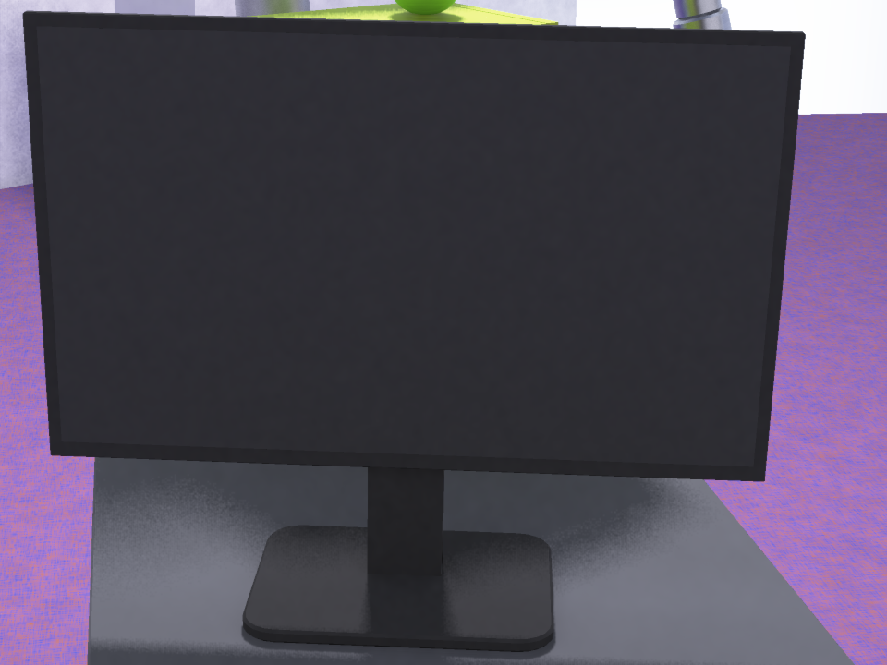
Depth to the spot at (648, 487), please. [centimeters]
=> 139.4 cm
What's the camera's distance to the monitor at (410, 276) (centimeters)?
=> 112.6 cm
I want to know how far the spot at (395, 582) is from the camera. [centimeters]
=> 120.0 cm
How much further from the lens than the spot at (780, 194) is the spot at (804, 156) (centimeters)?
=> 476.7 cm
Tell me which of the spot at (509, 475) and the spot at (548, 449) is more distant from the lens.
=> the spot at (509, 475)
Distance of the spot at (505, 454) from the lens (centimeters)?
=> 116.6 cm
